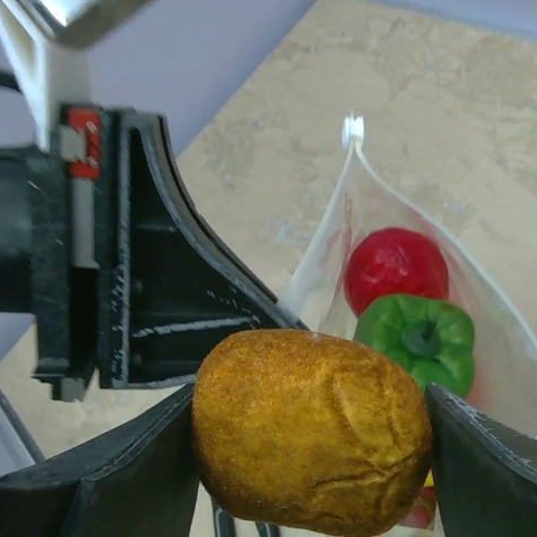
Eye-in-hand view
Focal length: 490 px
forward gripper travel left to the green pepper seen at 416,329 (m): 0.098
left or right from the gripper to the green pepper seen at 416,329: right
